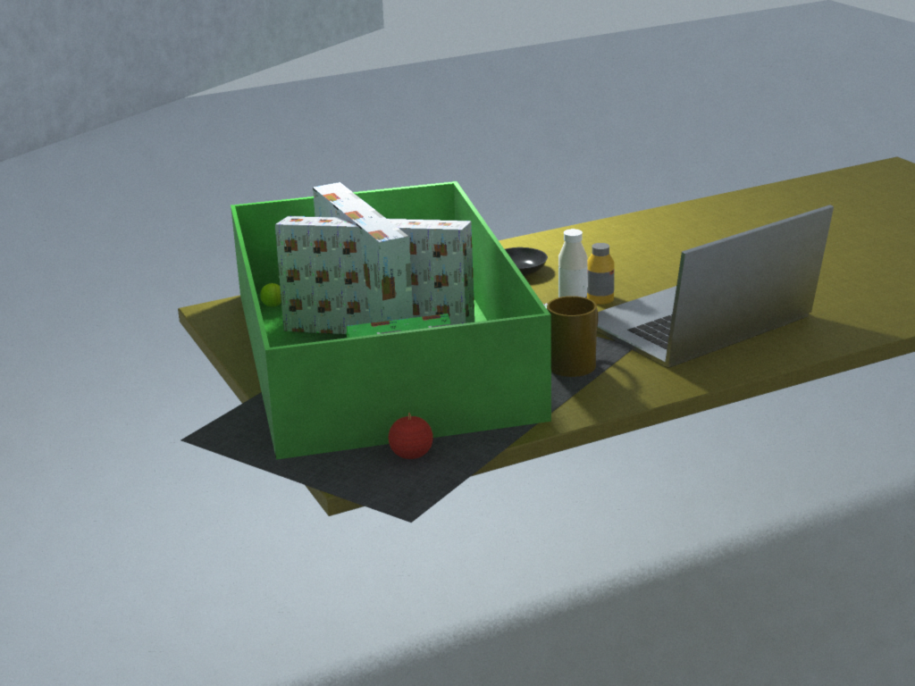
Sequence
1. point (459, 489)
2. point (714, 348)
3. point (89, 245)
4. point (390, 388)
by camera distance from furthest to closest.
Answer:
point (89, 245)
point (459, 489)
point (714, 348)
point (390, 388)

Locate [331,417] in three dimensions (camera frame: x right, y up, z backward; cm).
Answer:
(-17.6, -10.4, -195.7)

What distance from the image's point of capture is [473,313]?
2273 millimetres

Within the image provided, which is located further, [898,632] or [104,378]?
[104,378]

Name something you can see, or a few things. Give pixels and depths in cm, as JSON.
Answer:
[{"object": "mug", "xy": [573, 335], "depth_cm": 213.6}, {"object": "bottle", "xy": [600, 274], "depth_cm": 238.9}]

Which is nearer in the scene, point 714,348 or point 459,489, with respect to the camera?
point 714,348

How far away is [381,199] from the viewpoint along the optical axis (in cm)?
247.3

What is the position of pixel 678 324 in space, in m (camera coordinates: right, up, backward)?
(0.338, 0.028, -2.145)

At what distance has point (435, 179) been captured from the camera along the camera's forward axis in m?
5.275

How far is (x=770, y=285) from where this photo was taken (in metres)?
2.234

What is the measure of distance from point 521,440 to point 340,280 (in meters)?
0.458

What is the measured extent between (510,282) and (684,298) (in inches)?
10.45

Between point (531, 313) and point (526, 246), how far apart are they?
24.84 inches

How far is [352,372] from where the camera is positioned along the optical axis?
76.20 inches

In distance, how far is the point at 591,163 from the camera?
5397mm

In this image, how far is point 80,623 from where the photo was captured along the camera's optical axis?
2844 mm

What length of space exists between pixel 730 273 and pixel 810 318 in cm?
25.0

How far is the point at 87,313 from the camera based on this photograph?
425.7 centimetres
